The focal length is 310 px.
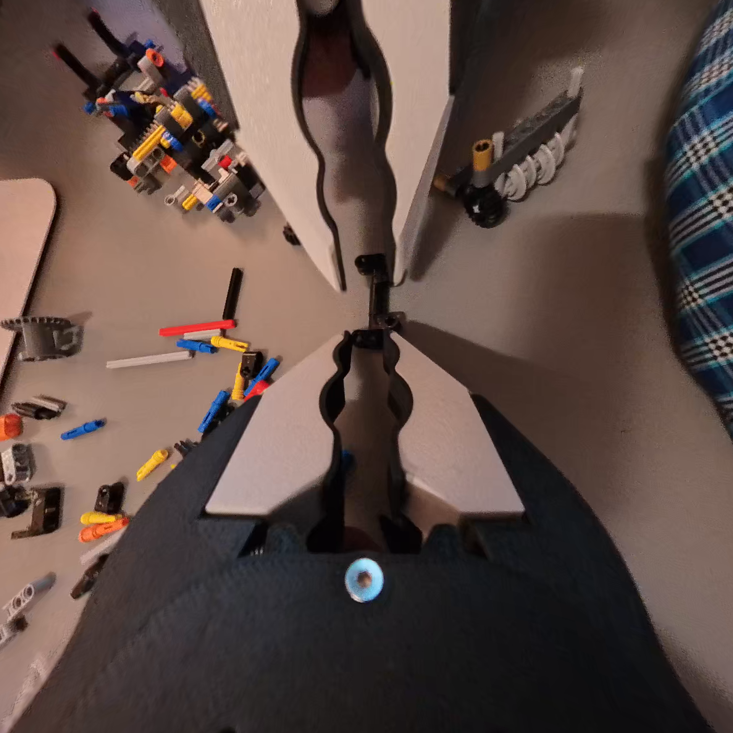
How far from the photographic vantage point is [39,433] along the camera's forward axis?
7.34 inches

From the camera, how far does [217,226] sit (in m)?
0.190

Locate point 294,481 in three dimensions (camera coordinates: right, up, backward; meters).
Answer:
(-0.016, -0.026, -0.069)

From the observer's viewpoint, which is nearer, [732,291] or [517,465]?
[517,465]

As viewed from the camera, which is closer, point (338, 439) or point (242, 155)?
point (338, 439)

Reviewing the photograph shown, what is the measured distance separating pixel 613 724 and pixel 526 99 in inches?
9.08

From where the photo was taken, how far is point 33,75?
0.259 metres

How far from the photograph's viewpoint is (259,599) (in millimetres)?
47

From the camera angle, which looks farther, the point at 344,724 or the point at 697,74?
the point at 697,74

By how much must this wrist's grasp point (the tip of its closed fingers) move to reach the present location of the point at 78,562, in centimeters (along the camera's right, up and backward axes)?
(-15.4, -12.0, -1.3)

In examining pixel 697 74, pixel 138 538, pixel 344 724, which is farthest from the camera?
pixel 697 74

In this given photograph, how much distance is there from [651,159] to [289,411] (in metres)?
0.199

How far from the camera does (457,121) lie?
17.0 centimetres

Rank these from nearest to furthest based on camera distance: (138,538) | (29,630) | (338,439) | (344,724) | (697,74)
(344,724)
(138,538)
(338,439)
(697,74)
(29,630)

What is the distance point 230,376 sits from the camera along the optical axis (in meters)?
0.168

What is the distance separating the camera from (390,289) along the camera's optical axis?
0.159 m

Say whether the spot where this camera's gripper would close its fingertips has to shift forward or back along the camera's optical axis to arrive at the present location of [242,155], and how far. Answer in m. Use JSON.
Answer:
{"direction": "forward", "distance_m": 0.030}

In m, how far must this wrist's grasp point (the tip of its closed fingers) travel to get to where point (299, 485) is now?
0.095

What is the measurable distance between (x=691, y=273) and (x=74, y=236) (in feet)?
1.110

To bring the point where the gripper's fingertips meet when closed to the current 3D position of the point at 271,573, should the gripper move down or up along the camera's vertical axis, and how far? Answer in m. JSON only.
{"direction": "down", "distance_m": 0.049}

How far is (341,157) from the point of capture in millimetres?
181

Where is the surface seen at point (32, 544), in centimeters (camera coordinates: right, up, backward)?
(-18.7, -10.0, -17.2)

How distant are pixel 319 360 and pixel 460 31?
0.106 meters

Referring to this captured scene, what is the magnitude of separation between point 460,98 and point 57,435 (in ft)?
1.001

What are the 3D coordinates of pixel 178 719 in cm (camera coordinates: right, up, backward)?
(-2.3, -4.2, -3.7)

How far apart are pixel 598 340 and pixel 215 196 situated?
20.7 centimetres

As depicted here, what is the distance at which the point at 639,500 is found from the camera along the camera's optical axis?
0.398ft
